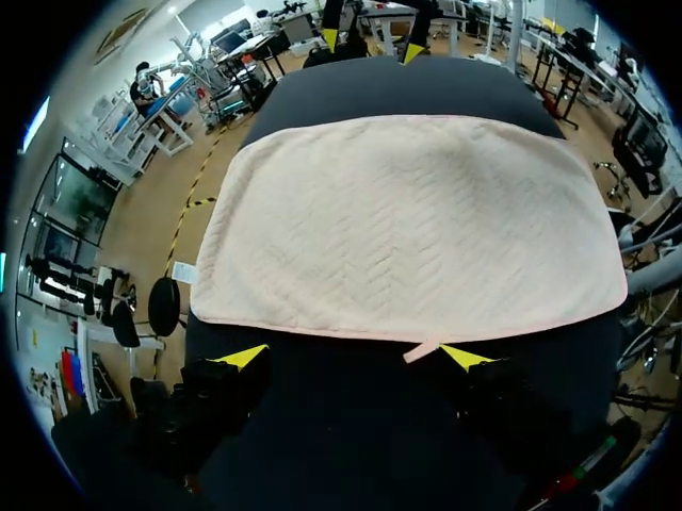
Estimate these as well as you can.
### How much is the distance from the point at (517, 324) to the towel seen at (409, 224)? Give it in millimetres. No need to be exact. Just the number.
169

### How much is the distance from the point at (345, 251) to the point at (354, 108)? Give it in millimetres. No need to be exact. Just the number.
287

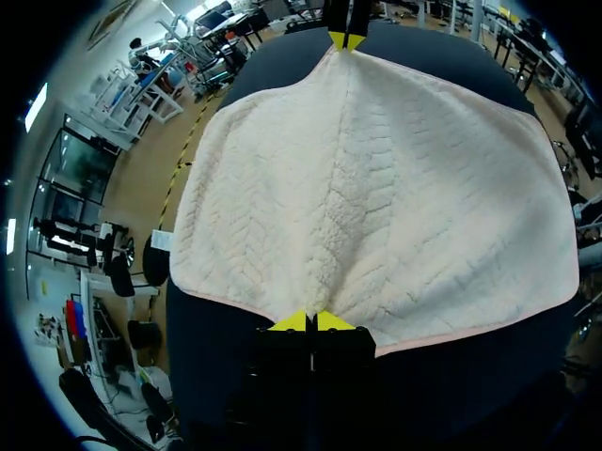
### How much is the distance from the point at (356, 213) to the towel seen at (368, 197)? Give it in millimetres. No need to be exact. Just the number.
18

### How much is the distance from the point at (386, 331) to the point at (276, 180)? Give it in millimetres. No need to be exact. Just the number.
167

